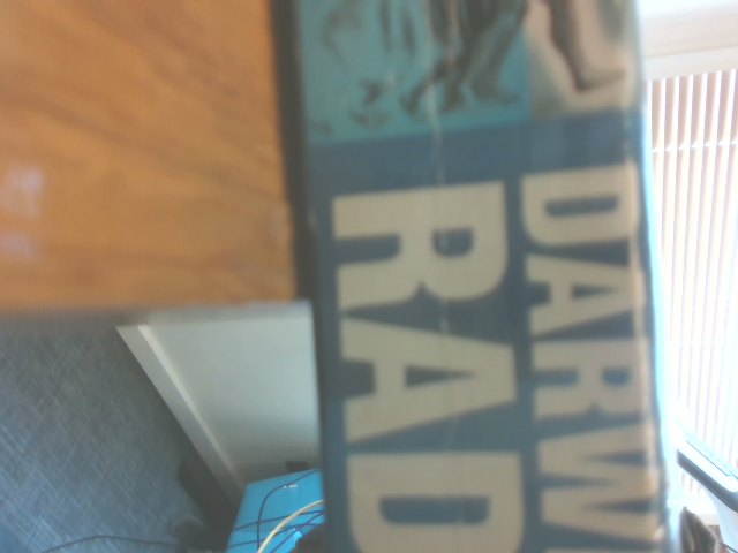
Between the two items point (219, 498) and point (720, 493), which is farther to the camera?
point (219, 498)

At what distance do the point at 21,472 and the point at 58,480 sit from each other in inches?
4.55

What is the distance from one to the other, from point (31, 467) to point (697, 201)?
1390mm

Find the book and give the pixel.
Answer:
[484, 288]

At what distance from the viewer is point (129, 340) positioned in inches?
71.06

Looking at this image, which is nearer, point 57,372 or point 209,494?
point 57,372

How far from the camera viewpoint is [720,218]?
118.9cm

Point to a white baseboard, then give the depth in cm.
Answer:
(182, 392), 190.9 cm

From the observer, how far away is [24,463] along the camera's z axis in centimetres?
145.3

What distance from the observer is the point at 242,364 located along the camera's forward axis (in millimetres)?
1808

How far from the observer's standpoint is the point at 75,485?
159.7 centimetres

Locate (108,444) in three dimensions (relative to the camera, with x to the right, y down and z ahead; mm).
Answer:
(-639, 427, 1720)

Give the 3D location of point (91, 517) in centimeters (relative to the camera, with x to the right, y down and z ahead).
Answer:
(-64.9, 57.8, 164.1)

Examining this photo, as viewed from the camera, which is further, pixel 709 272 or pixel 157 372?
pixel 157 372

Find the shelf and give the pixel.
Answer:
(137, 149)

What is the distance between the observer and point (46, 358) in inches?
60.41

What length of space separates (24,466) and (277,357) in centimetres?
60.1

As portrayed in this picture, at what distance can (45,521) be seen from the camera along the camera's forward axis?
1.499 m

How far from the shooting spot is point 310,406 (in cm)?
187.4

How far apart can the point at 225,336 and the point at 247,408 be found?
270mm
